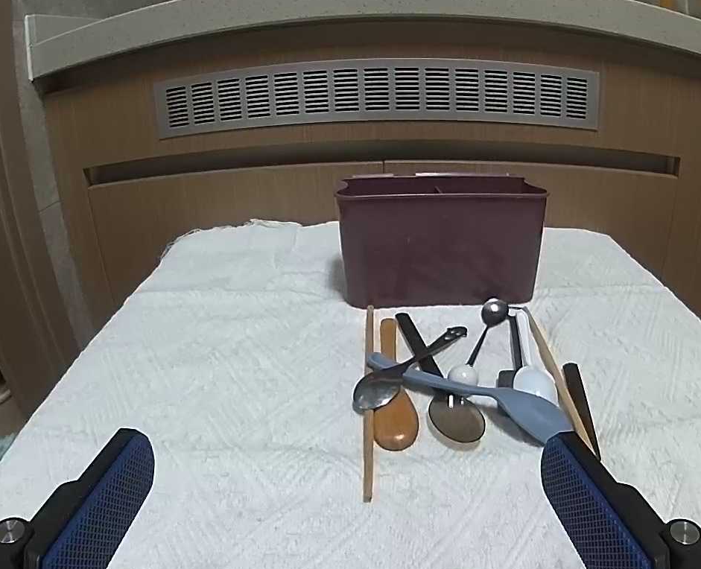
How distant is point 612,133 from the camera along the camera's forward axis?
53.5 centimetres

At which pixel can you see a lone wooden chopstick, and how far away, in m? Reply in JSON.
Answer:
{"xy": [369, 450], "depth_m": 0.263}

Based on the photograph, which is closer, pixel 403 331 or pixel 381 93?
pixel 403 331

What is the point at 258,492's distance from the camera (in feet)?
0.778

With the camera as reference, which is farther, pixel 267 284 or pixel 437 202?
pixel 267 284

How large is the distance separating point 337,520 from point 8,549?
0.622 feet

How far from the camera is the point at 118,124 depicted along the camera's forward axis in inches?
22.58

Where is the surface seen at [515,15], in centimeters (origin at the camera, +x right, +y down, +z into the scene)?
(20.0, -32.9, 46.3)

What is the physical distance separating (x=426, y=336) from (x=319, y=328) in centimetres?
9.2

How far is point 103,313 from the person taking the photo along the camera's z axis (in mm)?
713

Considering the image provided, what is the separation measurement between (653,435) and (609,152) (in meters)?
0.448

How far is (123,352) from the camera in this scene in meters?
0.370

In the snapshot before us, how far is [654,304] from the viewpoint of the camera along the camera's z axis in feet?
1.304

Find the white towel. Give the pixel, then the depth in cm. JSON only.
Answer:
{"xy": [226, 359], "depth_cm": 35.8}

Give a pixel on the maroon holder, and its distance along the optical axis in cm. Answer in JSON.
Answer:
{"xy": [439, 249], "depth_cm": 39.5}

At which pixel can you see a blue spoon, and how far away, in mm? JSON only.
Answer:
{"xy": [501, 401], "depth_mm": 271}

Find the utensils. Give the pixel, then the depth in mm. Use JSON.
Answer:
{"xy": [457, 389], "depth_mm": 294}

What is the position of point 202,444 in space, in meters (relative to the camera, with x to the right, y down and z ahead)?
(-0.096, 0.103, 0.272)

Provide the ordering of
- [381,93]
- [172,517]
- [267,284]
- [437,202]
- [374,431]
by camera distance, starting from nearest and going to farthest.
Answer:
[172,517]
[374,431]
[437,202]
[267,284]
[381,93]

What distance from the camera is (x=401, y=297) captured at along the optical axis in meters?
0.417

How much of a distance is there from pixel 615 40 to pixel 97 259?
2.771 ft

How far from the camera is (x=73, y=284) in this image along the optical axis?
0.666 meters
